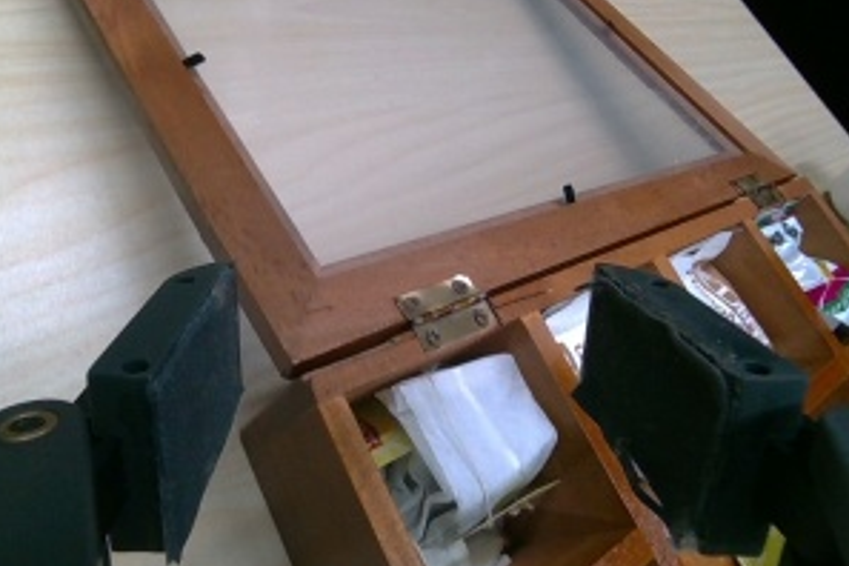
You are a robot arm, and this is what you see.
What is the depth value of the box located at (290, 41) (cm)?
About 24.3 cm.
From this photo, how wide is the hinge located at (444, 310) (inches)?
About 0.6 in.
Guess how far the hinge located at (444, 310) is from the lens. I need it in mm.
About 150 mm.
